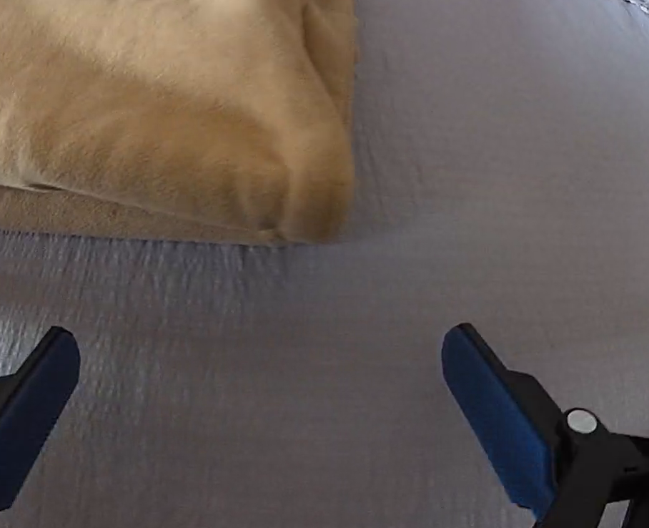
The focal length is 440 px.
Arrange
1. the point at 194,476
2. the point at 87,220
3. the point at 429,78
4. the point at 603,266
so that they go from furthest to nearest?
the point at 429,78
the point at 603,266
the point at 87,220
the point at 194,476

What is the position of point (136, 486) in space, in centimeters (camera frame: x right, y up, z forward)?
(-4.9, -6.4, 10.3)

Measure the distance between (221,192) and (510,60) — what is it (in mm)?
201

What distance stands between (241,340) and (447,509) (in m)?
0.081

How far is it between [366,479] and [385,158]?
11.7 cm

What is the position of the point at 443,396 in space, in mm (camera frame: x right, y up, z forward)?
(37, -41, 126)

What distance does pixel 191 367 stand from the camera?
0.122m

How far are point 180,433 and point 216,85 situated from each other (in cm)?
10.0

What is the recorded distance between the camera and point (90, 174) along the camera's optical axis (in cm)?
10.2

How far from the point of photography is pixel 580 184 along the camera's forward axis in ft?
0.576

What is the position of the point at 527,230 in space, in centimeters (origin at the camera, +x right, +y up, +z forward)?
(8.1, 1.1, 16.0)

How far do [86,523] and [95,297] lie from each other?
0.073 metres

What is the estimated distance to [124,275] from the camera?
13.3 cm

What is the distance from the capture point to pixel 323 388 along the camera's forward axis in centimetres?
12.4

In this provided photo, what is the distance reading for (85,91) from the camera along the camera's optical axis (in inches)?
4.39

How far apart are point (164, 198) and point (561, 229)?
150mm

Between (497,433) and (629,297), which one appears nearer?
(497,433)

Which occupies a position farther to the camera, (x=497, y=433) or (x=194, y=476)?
(x=194, y=476)

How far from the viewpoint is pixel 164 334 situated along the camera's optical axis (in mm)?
126

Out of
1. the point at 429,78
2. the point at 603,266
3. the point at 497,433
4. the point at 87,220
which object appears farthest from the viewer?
the point at 429,78

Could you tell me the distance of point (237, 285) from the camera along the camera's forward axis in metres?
0.137

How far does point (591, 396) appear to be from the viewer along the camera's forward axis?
0.423 ft

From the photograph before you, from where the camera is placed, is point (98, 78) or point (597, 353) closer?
point (98, 78)
